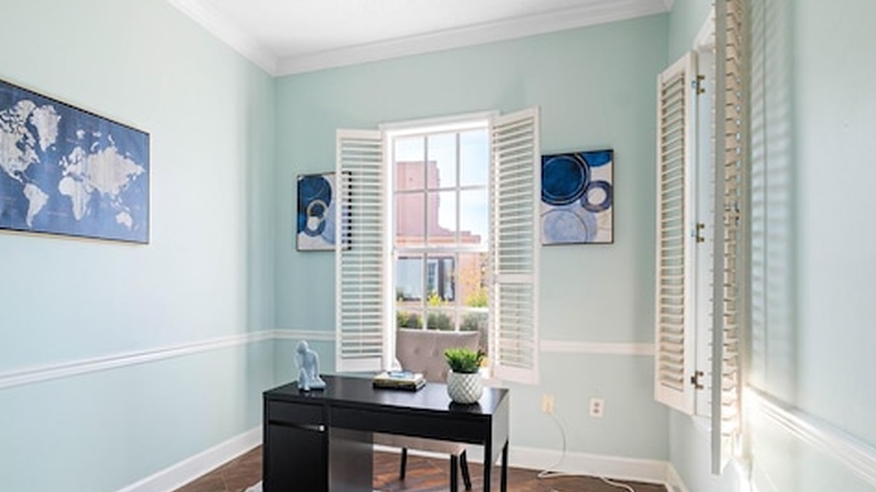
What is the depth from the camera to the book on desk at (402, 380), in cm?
241.6
